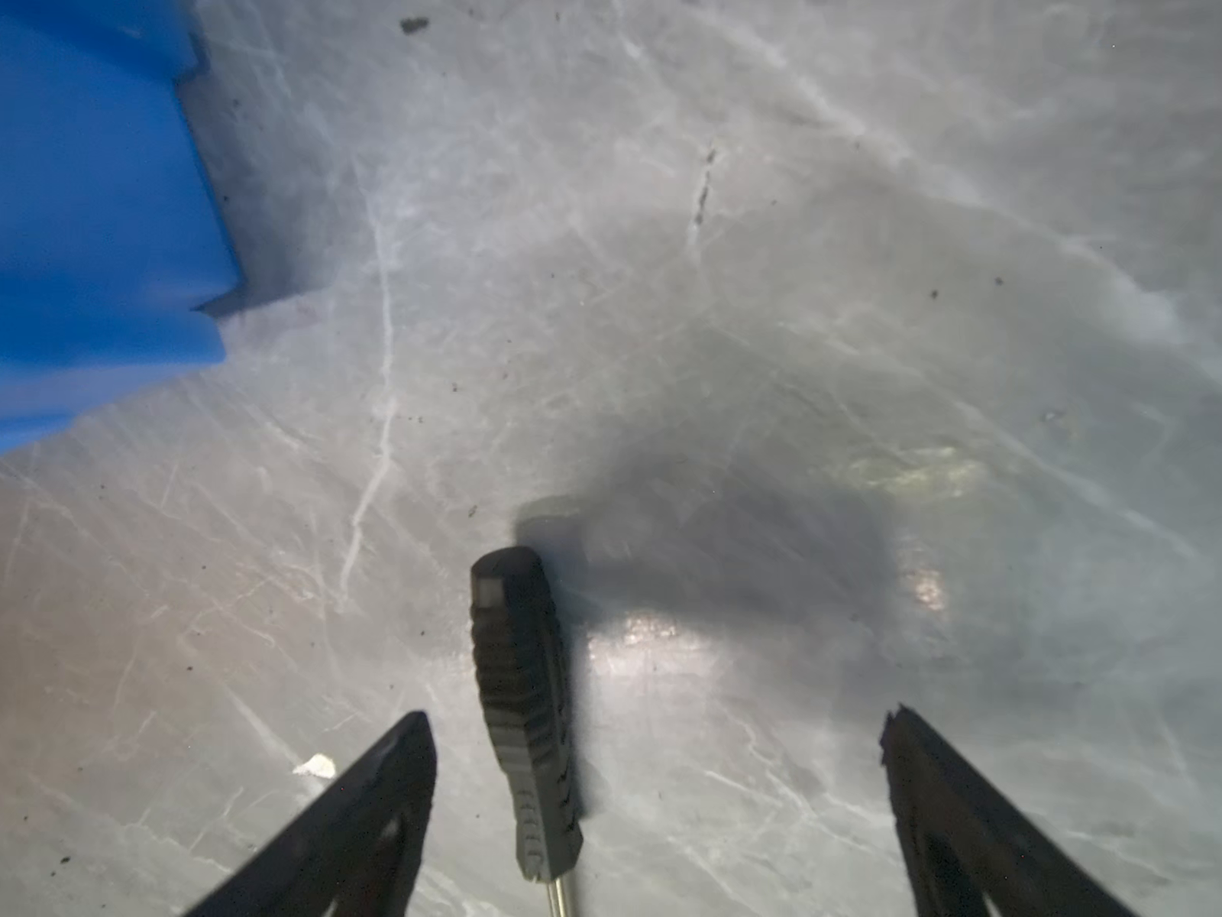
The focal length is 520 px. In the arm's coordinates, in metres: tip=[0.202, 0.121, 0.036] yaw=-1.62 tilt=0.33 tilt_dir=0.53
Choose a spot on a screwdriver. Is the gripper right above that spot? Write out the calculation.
Screwdriver: at (526, 714)
Going straight down, the gripper lands at: (675, 654)
Error right in the image ≈ -0.031 m
Error up in the image ≈ -0.009 m
Image right, in the arm's axes = (cos(yaw), sin(yaw)) = (cos(-1.62), sin(-1.62)) = (-0.049, -0.999)
Image up, in the arm's axes = (-sin(yaw), cos(yaw)) = (0.999, -0.049)
Move = error right × image right + error up × image up = -0.031 × (-0.049, -0.999) + (-0.009) × (0.999, -0.049) = (-0.007, 0.031) m
Target = tip + move = (0.202, 0.121) + (-0.007, 0.031) = (0.195, 0.152) m
Length of the move = √((-0.007)² + 0.031²) = 0.032 m
Lined up (within 0.02 m)? 0.032 ≥ 0.02, so no
